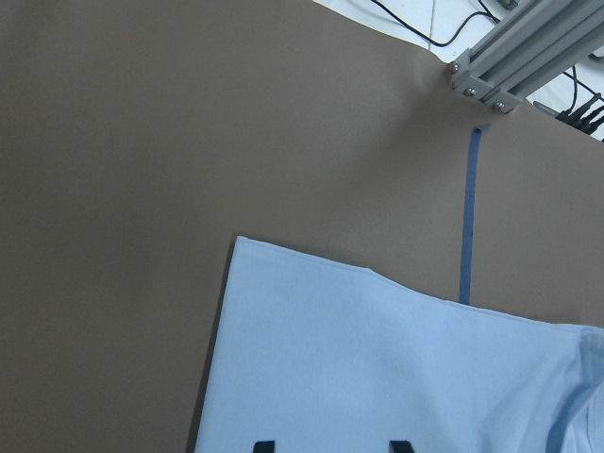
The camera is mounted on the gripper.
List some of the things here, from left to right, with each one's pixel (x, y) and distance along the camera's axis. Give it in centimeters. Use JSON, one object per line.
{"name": "light blue cloth", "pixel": [312, 354], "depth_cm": 28.4}
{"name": "blue tape strip", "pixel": [464, 297], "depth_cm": 34.1}

